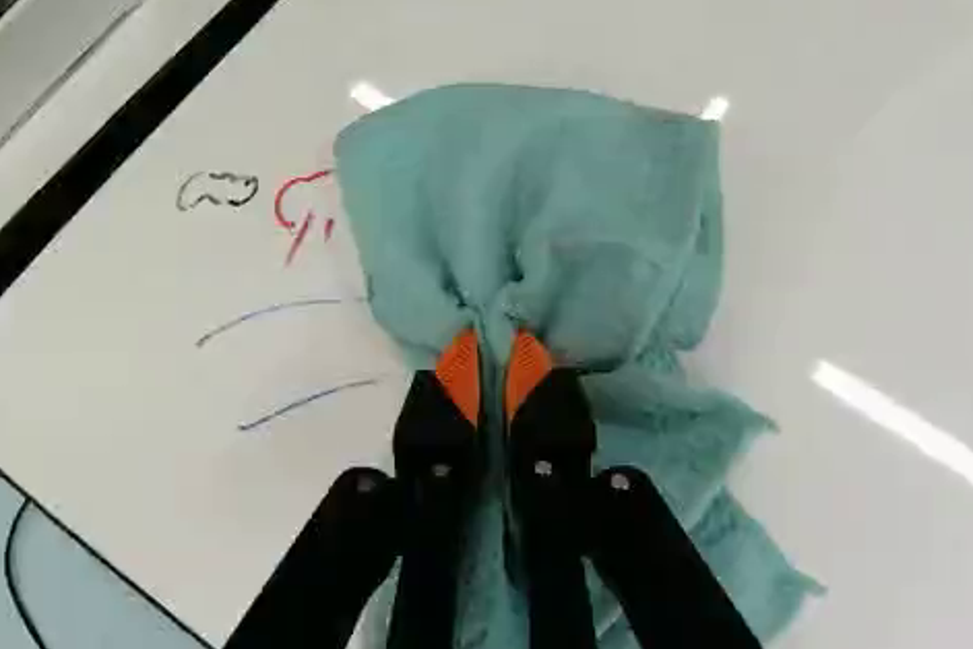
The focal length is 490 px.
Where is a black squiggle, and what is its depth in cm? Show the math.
Location: (215, 189)
Edge pixels: (175, 193), (260, 187)
Apparent size = sqrt((260 - 175)**2 + (193 - 187)**2) = 85 px
True size ~ 4.0 cm
Distance from the camera = focal length * true size / apparent size = 490 * 4.0 / 85 = 23.1 cm
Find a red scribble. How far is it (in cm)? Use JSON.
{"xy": [300, 199], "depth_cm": 23.4}
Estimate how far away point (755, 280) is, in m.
0.23
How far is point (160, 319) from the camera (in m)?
0.22
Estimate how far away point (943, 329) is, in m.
0.22
